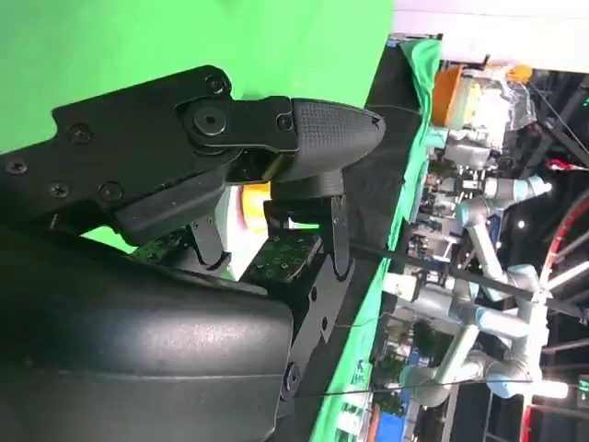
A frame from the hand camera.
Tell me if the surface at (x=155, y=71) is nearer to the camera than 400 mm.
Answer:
yes
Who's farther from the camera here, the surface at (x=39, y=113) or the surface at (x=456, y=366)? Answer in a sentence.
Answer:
The surface at (x=456, y=366) is more distant.
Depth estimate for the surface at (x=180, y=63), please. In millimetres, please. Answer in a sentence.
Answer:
The surface at (x=180, y=63) sits about 250 mm away.
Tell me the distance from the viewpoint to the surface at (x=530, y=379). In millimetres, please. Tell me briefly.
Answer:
Estimated at 1020 mm.
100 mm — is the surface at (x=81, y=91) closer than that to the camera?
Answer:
no
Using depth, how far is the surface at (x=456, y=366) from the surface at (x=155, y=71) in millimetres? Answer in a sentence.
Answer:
That's roughly 1121 mm.
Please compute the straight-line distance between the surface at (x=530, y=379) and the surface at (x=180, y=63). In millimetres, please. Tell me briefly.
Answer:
About 1220 mm apart.
